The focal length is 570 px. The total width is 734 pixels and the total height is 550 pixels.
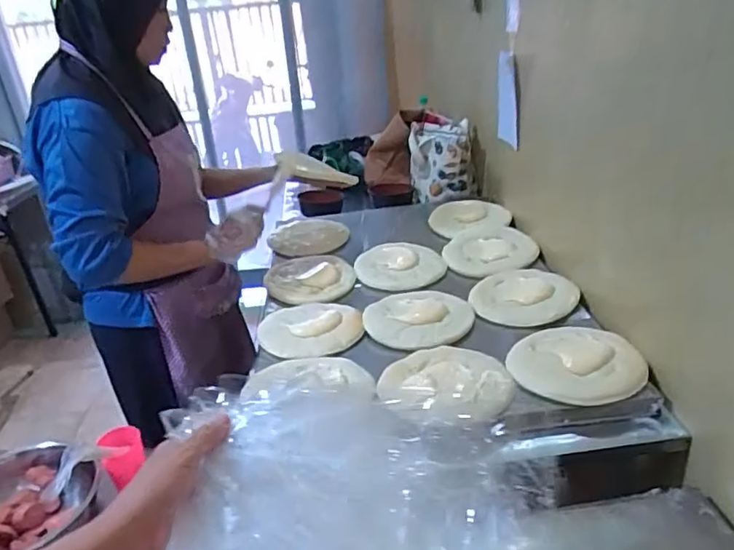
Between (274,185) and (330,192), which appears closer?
(274,185)

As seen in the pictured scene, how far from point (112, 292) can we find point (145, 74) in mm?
447

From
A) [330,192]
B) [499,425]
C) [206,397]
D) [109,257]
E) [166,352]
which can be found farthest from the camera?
[330,192]

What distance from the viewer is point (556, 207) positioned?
1342 millimetres

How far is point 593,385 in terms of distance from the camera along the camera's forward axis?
837mm

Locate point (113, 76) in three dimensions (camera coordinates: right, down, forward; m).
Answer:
(-0.460, -0.361, 1.035)

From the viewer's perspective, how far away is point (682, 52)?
3.006 feet

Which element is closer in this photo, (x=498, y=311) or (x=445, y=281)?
(x=498, y=311)

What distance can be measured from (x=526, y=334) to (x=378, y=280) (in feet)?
1.229

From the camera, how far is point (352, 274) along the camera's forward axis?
1.266 meters

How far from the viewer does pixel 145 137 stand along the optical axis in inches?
42.60

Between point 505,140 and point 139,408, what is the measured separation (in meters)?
1.100

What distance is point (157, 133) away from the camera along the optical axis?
3.744 ft

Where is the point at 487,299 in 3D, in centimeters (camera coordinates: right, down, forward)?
(23.8, 4.8, 112.4)

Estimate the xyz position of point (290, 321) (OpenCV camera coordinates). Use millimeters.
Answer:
(-150, 91, 1123)

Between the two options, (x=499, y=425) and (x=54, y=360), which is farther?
(x=54, y=360)

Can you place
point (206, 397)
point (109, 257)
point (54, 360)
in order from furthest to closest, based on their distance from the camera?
point (54, 360) → point (109, 257) → point (206, 397)

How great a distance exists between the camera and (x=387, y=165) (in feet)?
6.569

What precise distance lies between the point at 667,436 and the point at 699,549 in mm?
181

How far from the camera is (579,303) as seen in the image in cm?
106.6

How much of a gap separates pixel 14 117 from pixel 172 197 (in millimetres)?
1709

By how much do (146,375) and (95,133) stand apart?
510mm

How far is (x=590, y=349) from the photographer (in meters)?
0.915
